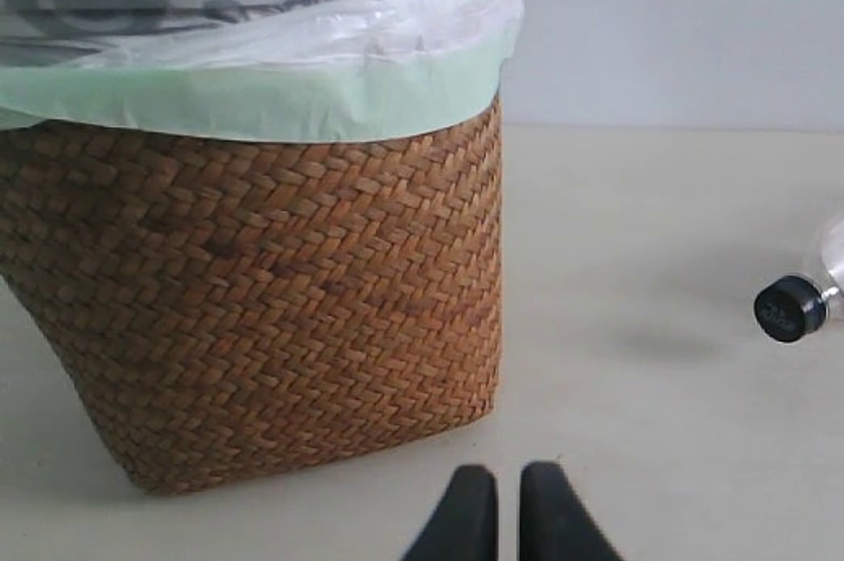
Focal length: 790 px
The gripper needs to line up with the basket at pixel (x=255, y=308); what side-to-side move does that take (millimetres)?
Answer: Left by 89 mm
Range to the basket at pixel (x=255, y=308) (millimetres)?
Answer: 280 mm
